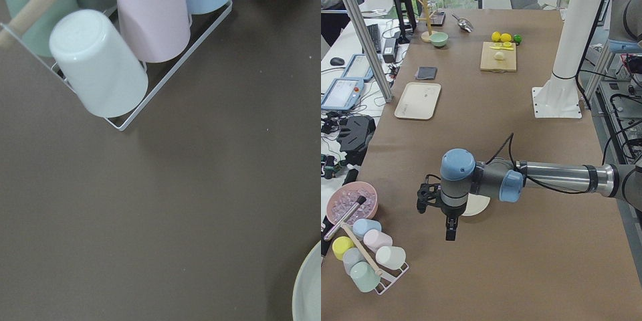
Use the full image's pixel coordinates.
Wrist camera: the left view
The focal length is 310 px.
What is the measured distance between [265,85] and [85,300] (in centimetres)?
34.6

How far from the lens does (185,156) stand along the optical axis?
15.29 inches

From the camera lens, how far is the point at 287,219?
0.361 metres

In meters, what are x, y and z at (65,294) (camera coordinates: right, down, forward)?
(-0.117, 0.164, 0.385)

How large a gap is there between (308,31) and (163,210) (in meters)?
0.291

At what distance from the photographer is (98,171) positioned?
0.401 meters

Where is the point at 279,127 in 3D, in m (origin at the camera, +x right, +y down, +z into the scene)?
(0.146, -0.041, 0.377)

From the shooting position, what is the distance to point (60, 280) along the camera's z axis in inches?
15.28

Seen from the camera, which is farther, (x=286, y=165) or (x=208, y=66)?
(x=208, y=66)

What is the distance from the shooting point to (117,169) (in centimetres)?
39.8

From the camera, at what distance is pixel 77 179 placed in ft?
1.323

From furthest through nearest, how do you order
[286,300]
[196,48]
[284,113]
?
[196,48] → [284,113] → [286,300]

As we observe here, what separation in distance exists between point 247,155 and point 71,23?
24.1cm

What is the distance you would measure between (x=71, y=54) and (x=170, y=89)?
0.584ft

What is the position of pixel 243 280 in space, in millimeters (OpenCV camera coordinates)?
(97, 140, 358)

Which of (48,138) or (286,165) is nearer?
(286,165)

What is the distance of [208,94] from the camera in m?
0.396

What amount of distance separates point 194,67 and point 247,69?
0.221 feet

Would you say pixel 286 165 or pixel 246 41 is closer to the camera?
pixel 286 165

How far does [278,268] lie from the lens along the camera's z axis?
355 mm

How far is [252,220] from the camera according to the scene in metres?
0.366

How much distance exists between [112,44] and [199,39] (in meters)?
0.186

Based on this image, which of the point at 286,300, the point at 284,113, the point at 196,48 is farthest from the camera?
the point at 196,48
